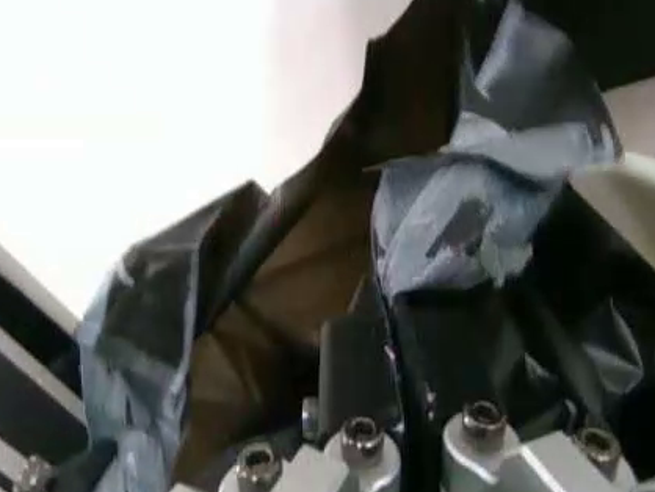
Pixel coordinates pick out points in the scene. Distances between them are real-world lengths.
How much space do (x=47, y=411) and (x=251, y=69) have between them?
3.185ft

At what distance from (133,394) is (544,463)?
0.684ft

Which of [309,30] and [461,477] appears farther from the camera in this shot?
[309,30]

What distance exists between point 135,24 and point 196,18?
0.067 meters

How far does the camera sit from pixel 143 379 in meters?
0.234

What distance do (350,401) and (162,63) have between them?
0.470m

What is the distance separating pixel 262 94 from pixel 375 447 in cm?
43.6

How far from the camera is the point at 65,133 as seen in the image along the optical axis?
0.603m

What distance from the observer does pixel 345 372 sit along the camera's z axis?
0.107 m

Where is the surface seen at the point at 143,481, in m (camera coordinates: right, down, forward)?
(-0.088, 0.085, 0.239)

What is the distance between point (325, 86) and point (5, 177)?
1.550 ft

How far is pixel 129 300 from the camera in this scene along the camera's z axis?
0.232 meters

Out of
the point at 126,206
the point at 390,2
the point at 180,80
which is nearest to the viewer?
the point at 390,2

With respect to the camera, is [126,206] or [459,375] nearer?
[459,375]

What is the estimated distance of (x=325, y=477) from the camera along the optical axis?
0.251ft

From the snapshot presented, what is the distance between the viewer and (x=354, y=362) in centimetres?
11.0

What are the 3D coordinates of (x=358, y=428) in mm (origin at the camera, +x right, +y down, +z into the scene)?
(6, 25, 91)

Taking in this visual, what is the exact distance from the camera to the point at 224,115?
52.3 centimetres

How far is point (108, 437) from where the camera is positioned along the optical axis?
0.251 metres

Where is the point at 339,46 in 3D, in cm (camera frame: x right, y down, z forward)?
(1.0, -12.8, 44.7)

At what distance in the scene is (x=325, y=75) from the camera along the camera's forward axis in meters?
0.467

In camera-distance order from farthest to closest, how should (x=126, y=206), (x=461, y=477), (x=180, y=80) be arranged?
(x=126, y=206)
(x=180, y=80)
(x=461, y=477)
